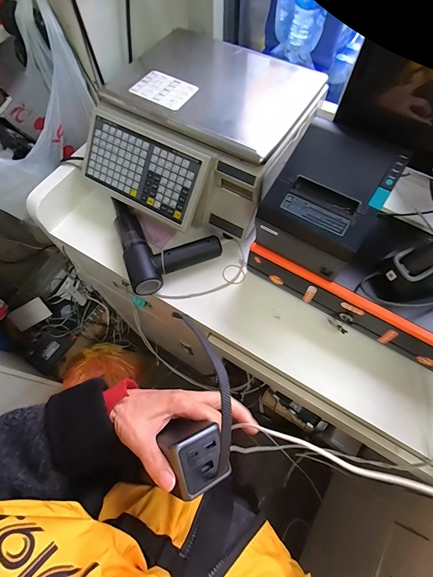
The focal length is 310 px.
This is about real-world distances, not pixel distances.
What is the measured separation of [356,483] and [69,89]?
3.879ft

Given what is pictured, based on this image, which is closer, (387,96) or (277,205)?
(277,205)

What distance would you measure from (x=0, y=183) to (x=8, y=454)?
19.95 inches

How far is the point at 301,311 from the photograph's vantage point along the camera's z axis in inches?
22.79

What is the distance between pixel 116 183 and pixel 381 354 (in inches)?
23.42

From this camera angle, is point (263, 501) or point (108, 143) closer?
point (108, 143)

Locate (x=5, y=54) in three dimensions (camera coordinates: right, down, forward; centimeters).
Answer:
(-54.3, -60.4, 78.9)

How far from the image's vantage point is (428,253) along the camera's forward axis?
1.404ft

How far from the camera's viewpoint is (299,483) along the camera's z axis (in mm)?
1137

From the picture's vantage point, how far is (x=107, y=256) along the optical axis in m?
0.764

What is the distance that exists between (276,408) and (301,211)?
0.850 metres

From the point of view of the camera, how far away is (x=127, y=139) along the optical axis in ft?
1.865

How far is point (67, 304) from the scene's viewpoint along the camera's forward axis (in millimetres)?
1233

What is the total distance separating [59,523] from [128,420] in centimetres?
10.4

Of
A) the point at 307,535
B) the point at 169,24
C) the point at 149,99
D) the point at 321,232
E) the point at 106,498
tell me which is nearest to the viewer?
the point at 106,498

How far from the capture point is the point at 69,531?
0.204 metres

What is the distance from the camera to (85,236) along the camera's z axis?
720mm

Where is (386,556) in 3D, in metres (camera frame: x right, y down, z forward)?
(0.346, 0.547, 0.624)

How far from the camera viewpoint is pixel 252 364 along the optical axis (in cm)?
63.6

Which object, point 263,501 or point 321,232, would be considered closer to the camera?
point 321,232

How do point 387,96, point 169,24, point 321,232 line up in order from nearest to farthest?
point 321,232, point 169,24, point 387,96

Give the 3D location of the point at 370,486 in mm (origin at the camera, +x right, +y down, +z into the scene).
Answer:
(397, 512, 793)

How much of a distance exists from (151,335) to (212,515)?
0.753 metres
